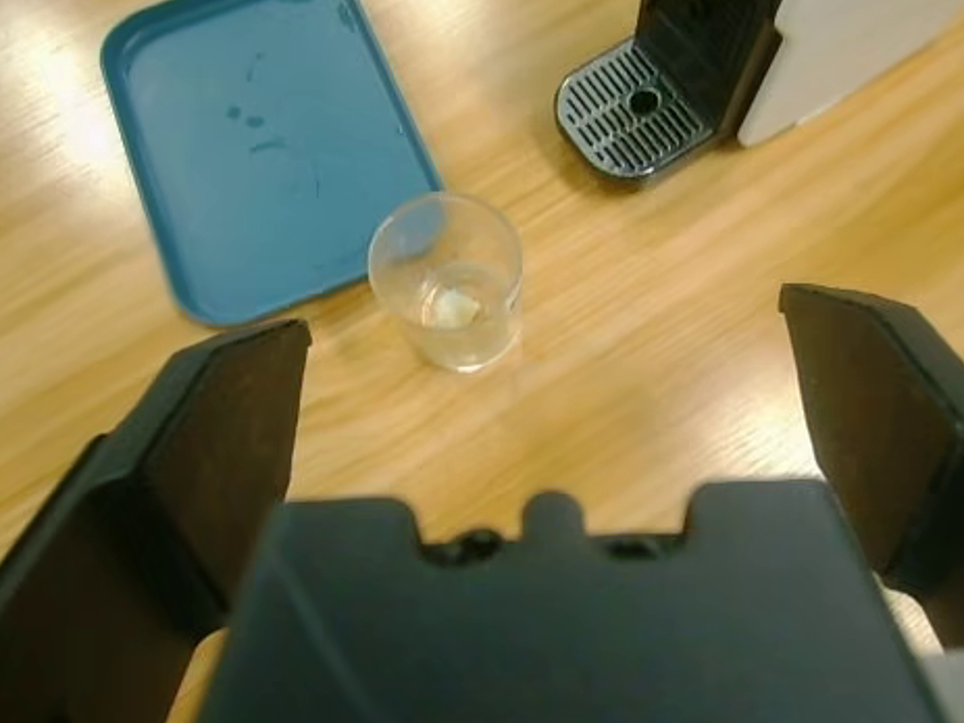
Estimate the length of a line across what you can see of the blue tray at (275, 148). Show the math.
True size ≈ 17.1 cm
Edges: (138, 187), (396, 91)
Size in the image = √((396 - 138)² + (187 - 91)²) = 275 px
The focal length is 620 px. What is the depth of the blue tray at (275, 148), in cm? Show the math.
Distance = focal length · true size / size in the image = 620 · 17.1 / 275 = 38.6 cm
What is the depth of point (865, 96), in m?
0.408
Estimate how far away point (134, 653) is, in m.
0.076
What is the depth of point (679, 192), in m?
0.391
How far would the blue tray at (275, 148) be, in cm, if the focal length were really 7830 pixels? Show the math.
Distance = focal length · true size / size in the image = 7830 · 17.1 / 275 = 486.9 cm
